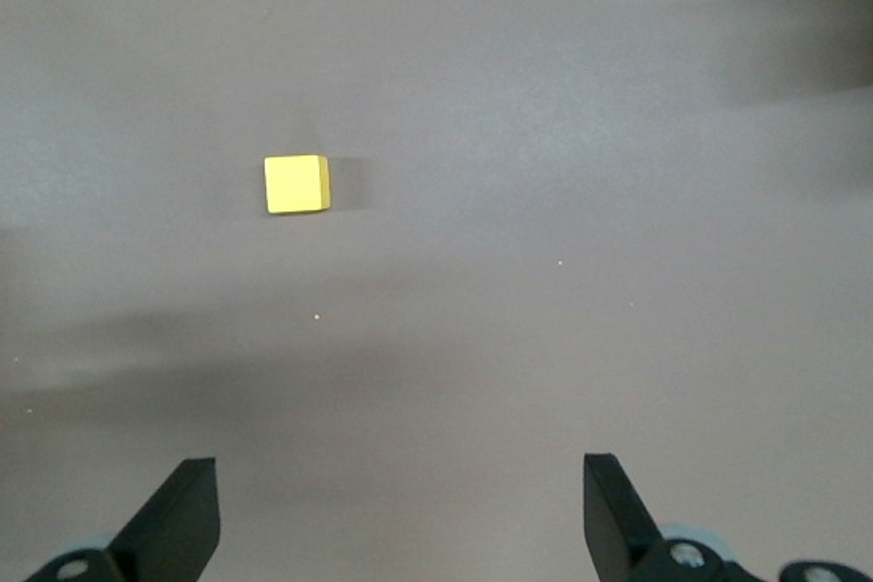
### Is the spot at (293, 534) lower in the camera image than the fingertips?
yes

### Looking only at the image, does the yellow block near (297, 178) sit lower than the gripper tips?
no

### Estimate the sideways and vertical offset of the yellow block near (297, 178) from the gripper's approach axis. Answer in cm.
11.5 left, 7.0 up

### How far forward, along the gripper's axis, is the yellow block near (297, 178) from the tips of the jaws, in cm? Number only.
40.5

